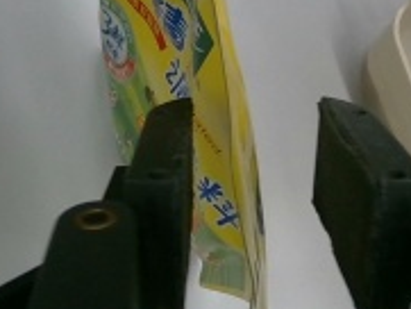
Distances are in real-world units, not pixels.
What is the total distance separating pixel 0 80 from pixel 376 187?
0.245 metres

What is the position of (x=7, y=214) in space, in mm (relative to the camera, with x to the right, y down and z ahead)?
(-102, 30, 260)

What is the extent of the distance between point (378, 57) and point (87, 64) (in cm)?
16.8

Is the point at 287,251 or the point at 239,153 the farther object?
the point at 287,251

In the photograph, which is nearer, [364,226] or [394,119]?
[364,226]

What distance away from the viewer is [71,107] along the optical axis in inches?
10.79

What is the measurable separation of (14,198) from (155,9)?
0.157m

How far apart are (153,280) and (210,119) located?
6.7 centimetres

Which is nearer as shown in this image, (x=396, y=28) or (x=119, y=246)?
(x=119, y=246)

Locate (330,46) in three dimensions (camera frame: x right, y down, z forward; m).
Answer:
(0.079, -0.068, 0.306)

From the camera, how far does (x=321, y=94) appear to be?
29.9 cm

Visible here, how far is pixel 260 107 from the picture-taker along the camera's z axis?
29.1cm

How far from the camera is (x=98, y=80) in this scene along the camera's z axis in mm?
279

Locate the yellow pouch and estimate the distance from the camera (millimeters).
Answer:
(173, 48), 147 millimeters

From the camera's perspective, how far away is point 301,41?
11.92 inches

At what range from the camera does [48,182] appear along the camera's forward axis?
0.266m

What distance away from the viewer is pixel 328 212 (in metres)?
0.096

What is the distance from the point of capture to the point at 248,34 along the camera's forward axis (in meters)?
0.299
